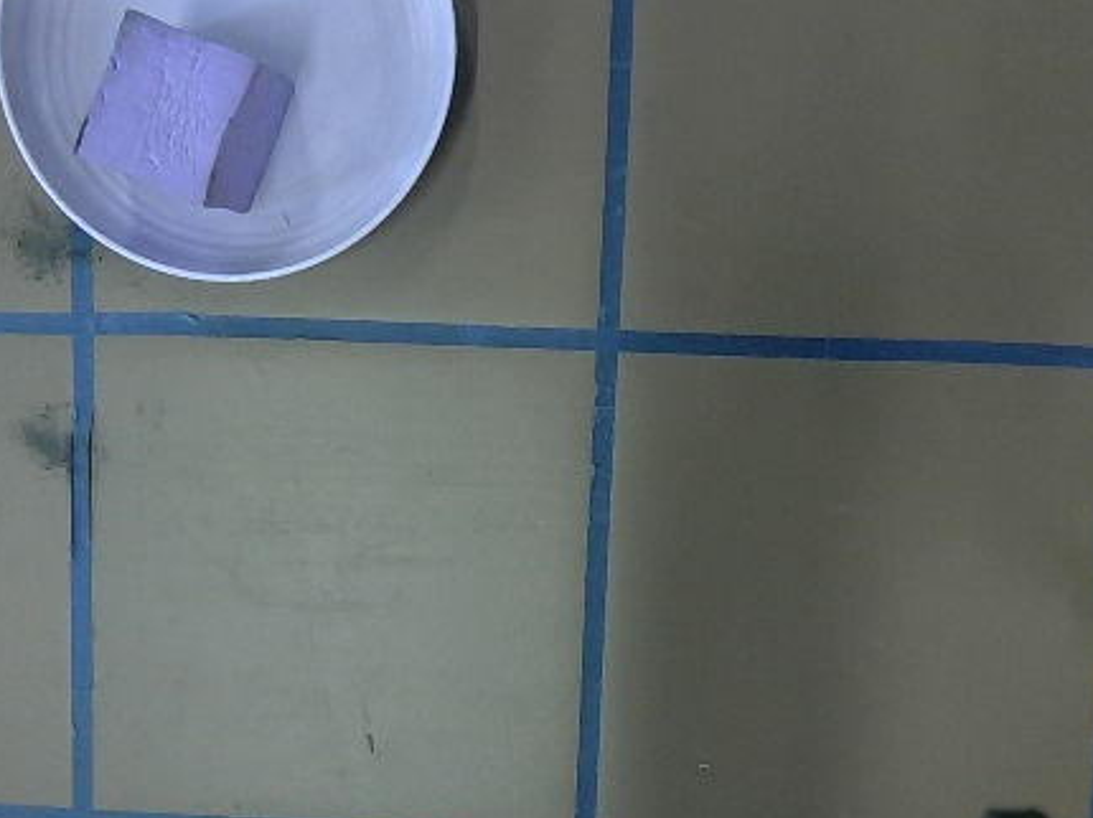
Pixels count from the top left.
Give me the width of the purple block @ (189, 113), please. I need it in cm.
Approx. 7.4 cm
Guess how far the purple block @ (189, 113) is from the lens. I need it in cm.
Approx. 46.6 cm
